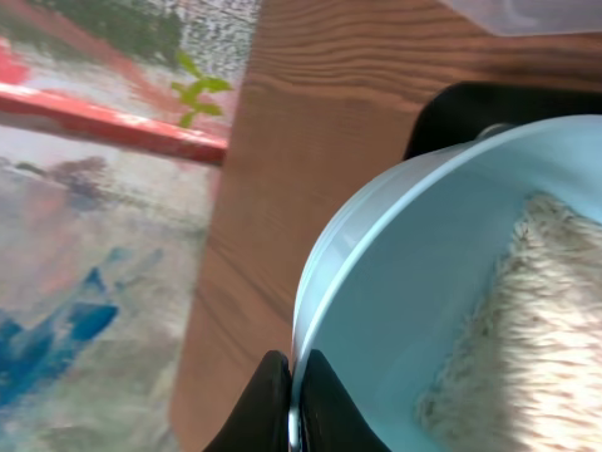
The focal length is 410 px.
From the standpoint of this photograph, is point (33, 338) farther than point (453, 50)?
Yes

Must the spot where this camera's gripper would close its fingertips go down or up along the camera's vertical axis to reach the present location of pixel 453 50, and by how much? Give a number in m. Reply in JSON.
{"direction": "up", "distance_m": 0.139}

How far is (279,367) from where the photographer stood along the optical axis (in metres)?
0.081

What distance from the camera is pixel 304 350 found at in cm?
8.3

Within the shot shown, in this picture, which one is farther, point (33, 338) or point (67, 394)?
point (67, 394)

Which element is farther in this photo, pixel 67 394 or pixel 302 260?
pixel 67 394

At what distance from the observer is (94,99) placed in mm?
403

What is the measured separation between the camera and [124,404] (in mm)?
536

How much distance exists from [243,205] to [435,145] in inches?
10.25

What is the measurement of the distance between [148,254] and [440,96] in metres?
0.392

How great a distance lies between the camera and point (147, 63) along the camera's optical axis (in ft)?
1.369

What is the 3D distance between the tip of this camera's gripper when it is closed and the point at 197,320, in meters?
0.433

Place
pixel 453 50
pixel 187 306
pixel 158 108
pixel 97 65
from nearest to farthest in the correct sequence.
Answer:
pixel 453 50 → pixel 97 65 → pixel 158 108 → pixel 187 306

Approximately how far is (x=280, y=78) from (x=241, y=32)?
4.12 inches

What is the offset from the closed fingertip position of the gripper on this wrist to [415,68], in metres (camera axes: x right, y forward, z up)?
(0.078, 0.173, 0.137)

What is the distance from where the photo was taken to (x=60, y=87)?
15.11 inches

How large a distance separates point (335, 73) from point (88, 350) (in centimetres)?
42.3

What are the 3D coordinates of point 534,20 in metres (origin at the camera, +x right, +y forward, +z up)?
(0.119, 0.208, 0.105)

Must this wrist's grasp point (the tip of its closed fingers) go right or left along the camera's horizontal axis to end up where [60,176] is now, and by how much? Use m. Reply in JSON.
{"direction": "left", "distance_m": 0.242}

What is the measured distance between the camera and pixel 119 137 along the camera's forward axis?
0.428 m

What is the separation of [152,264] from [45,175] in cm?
15.3

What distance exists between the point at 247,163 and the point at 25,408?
15.14 inches

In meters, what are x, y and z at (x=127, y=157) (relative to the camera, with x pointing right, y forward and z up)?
(-0.188, 0.438, 0.074)

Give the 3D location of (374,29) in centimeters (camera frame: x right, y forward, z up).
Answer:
(5.4, 30.2, 14.6)

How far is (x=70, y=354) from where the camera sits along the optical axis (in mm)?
474

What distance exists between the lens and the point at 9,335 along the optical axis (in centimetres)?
43.0

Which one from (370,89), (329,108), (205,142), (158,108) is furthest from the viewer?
(205,142)
